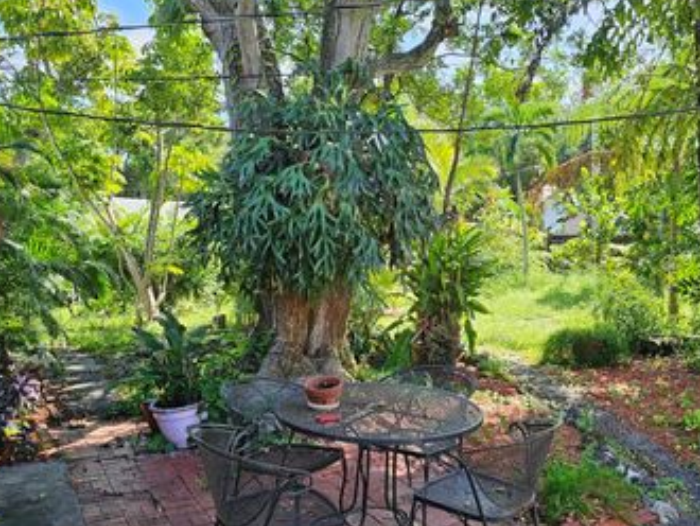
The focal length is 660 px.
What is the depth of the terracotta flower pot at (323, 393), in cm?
338.3
